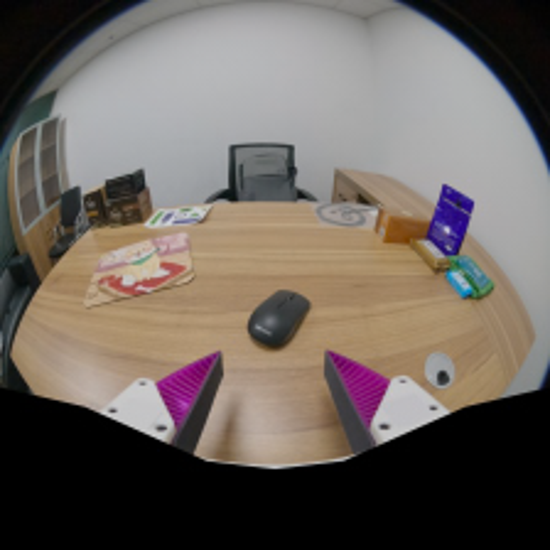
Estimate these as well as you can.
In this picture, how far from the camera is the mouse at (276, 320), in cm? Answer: It's roughly 27.3 centimetres from the lens.
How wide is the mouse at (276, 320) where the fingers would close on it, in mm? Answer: 60 millimetres or so.
